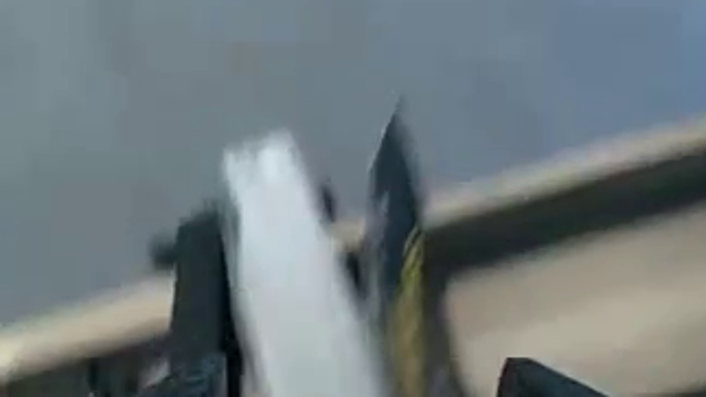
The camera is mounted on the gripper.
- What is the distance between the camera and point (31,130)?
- It's about 36.1 inches away.
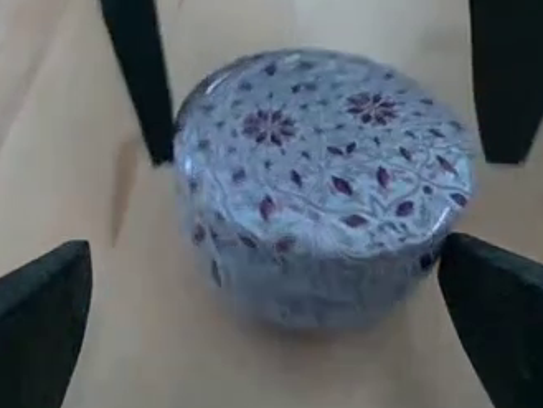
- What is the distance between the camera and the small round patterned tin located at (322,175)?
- It's about 3.9 inches away.
